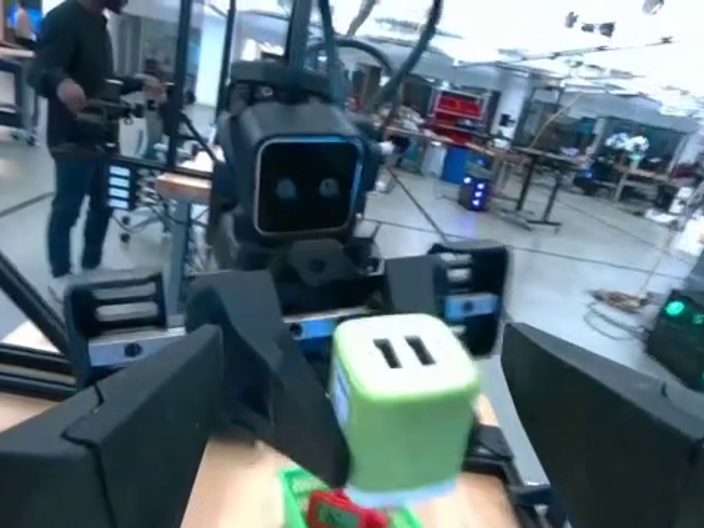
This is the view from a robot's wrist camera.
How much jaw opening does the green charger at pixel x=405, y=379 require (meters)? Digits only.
0.033

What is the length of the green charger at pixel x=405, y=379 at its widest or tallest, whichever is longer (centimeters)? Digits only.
4.8

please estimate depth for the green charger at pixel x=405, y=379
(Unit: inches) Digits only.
4.4

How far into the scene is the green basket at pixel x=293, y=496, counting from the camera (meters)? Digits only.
0.495

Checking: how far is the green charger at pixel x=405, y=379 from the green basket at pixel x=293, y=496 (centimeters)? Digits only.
44.1

